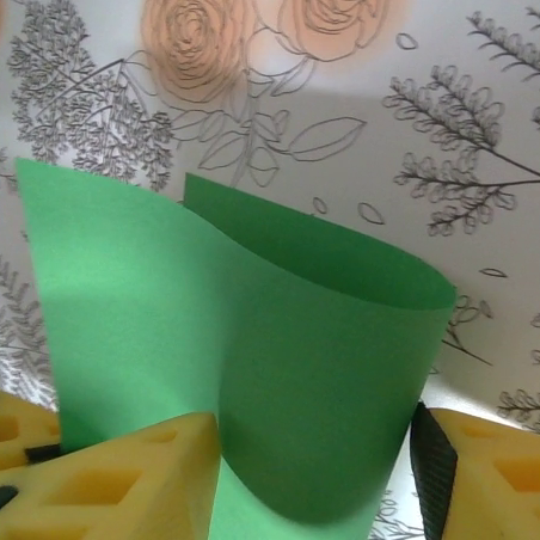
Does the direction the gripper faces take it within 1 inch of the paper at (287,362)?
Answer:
Yep
